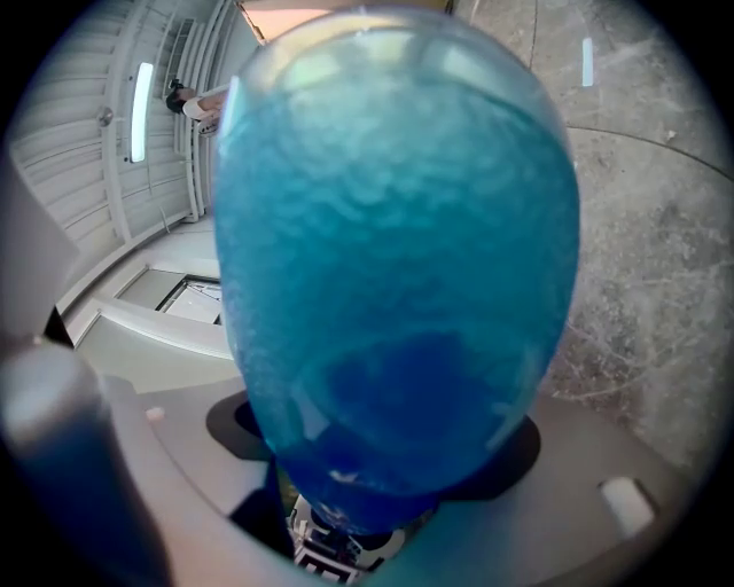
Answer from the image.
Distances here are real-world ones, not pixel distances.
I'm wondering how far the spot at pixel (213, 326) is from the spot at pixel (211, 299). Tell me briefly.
3.3 feet
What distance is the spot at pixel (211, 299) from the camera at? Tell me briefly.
I'd say 5.1 feet.
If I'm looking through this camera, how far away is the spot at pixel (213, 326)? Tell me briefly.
Maybe 2.9 feet.
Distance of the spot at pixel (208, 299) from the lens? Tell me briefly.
That's 5.0 feet.
